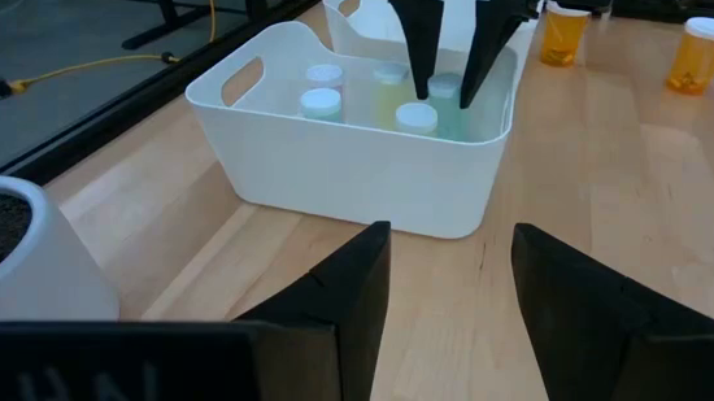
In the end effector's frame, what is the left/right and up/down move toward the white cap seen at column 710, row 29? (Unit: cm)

Shift 27.0cm right and 4.7cm up.

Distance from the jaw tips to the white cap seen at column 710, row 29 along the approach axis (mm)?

About 324mm.

